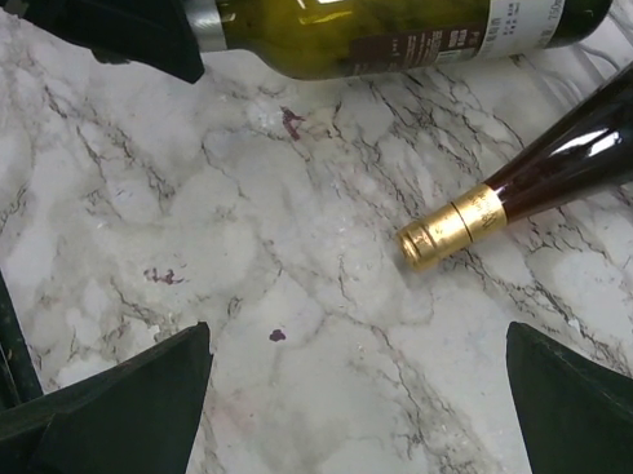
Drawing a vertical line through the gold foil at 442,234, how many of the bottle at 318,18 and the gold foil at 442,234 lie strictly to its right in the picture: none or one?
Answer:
none
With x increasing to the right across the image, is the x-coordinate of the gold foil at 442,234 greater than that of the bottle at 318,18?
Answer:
yes
